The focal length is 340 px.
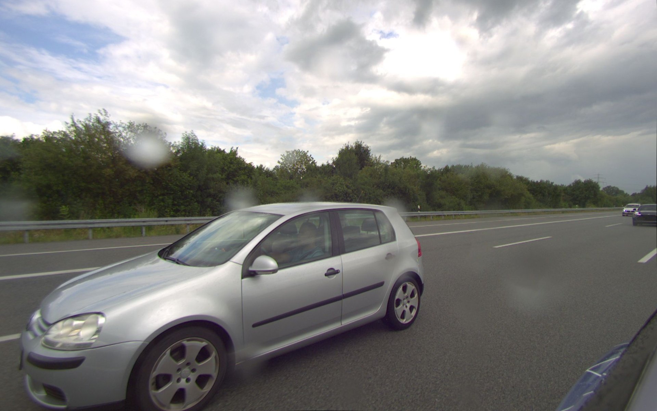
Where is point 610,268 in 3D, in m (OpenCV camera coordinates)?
(6.49, 1.46, 7.69)

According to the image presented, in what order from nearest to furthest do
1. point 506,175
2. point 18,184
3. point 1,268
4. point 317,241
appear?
point 317,241
point 1,268
point 18,184
point 506,175

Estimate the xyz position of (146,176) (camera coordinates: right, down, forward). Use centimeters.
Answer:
(-1247, -166, 2382)

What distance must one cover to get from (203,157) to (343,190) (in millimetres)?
14789

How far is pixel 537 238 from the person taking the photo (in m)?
14.0

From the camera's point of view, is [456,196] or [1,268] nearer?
[1,268]

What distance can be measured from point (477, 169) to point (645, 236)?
46163mm

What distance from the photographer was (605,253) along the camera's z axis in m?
9.89

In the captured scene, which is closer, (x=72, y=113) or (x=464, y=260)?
(x=464, y=260)

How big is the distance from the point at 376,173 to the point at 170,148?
25.6 m

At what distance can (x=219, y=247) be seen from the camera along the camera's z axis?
13.1ft

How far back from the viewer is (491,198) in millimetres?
58856

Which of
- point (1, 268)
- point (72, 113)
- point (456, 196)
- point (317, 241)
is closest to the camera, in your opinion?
point (317, 241)

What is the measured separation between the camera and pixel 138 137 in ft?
78.7

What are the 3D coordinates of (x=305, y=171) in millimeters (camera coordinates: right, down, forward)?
(-3026, -4593, 53885)

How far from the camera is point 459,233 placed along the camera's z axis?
1590 cm

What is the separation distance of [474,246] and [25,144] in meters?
28.7

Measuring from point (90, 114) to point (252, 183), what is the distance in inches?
581

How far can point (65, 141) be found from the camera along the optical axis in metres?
20.7

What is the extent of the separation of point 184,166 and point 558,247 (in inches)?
956

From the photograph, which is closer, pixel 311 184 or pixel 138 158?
pixel 138 158

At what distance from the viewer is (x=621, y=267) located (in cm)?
778

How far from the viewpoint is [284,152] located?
57831mm
